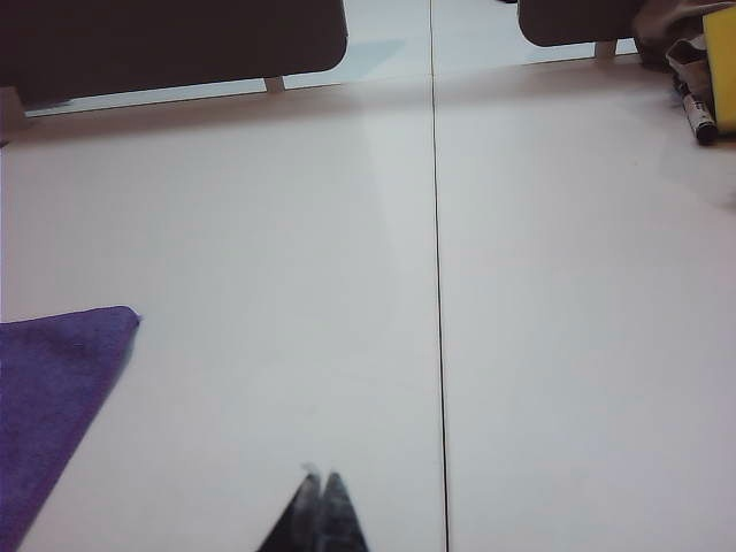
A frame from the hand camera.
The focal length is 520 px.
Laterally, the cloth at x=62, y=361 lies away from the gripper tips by eighteen centimetres left.
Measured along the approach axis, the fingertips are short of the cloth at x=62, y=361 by seventeen centimetres.
